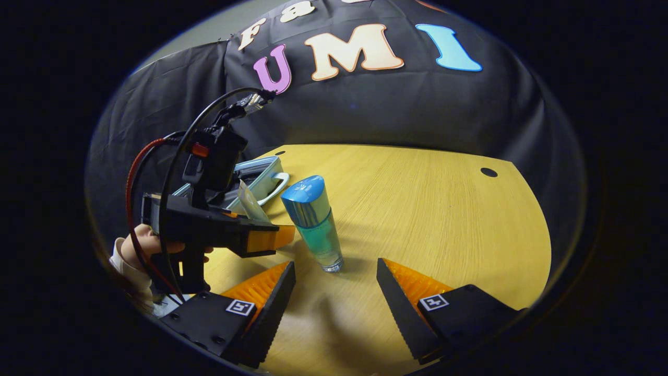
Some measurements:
[request] Compute the depth of the surface at x=276, y=234 in camera coordinates. (Unit: millimeters)
[reply] 200 mm
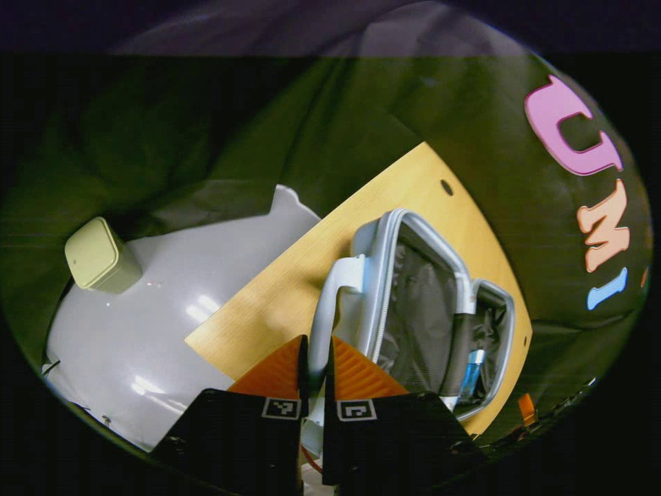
[request] Compute the depth of the surface at x=474, y=112 in camera coordinates. (Unit: millimeters)
[reply] 383 mm
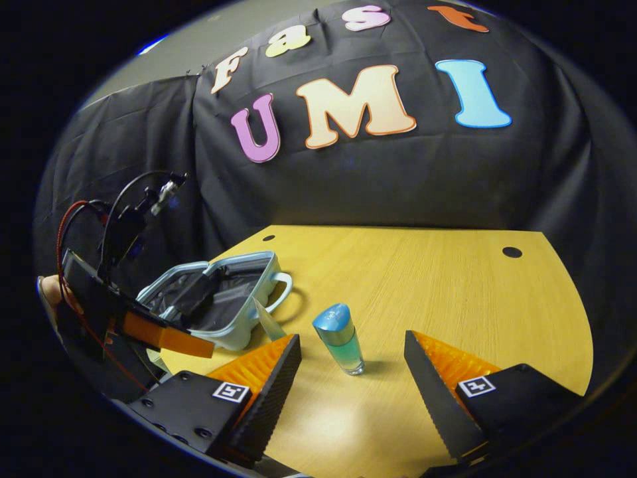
[request] Compute the depth of the surface at x=221, y=226 in camera coordinates. (Unit: millimeters)
[reply] 1214 mm
